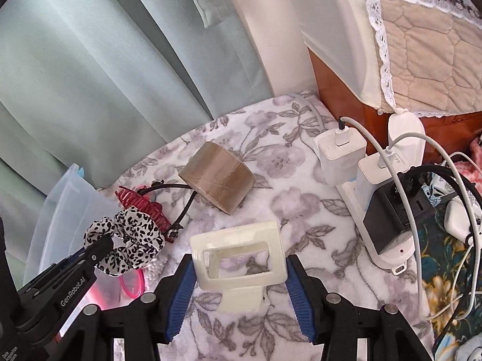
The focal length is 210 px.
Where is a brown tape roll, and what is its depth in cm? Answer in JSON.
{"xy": [214, 173], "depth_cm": 22.4}
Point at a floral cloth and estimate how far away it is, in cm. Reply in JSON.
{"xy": [257, 357], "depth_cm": 17.1}
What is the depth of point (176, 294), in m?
0.082
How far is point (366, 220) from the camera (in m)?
0.154
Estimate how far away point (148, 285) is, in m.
0.260
